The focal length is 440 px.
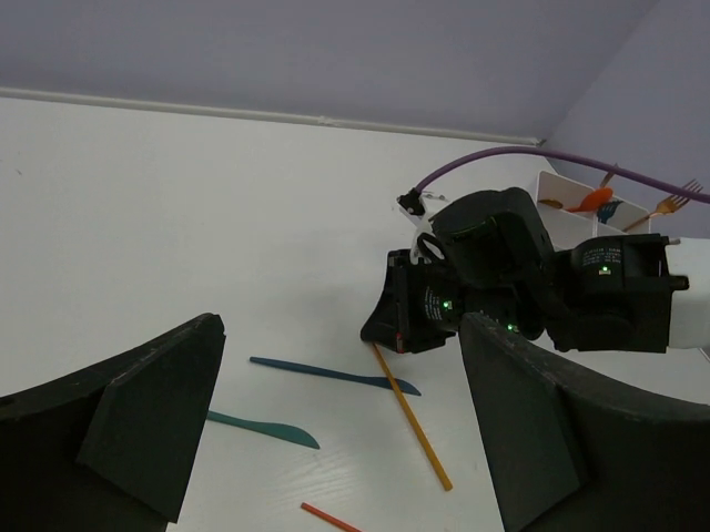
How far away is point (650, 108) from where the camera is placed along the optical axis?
0.803 metres

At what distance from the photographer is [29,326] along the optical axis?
389 millimetres

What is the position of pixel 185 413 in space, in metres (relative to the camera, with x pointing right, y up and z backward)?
(-0.047, -0.039, -0.117)

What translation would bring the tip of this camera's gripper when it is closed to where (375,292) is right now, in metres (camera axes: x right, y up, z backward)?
(0.028, -0.009, -0.397)

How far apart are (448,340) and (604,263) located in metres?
0.263

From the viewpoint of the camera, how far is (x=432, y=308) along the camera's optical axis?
38.8 centimetres

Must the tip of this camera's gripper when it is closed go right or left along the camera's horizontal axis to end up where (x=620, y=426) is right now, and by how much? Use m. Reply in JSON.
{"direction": "right", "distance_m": 0.043}

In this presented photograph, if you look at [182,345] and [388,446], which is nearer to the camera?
[182,345]

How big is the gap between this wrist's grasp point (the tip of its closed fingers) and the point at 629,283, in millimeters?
229

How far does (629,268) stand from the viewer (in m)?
0.290

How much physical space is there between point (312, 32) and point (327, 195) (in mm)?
251

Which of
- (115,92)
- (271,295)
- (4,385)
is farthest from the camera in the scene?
(115,92)

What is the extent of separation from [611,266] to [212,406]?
1.142ft

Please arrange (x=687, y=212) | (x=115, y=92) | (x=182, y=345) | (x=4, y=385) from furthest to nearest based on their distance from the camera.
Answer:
(x=687, y=212), (x=115, y=92), (x=4, y=385), (x=182, y=345)

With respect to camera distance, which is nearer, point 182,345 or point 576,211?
point 182,345

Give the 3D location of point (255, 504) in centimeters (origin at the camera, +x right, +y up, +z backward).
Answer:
(-8.6, -19.5, -36.0)

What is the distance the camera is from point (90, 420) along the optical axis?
76 mm

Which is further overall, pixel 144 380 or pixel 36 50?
pixel 36 50

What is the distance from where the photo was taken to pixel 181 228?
50.9 cm

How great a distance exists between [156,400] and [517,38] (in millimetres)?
860

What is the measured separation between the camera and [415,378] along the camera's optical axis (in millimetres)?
488

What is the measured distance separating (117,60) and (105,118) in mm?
88

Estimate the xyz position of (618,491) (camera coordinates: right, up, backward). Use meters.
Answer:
(0.039, -0.033, -0.064)

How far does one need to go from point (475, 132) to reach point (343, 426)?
0.713 metres

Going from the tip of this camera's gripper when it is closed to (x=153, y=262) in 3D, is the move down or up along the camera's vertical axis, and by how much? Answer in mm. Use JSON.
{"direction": "up", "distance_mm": 27}

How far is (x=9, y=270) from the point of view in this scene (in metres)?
0.414

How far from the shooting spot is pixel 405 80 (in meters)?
0.765
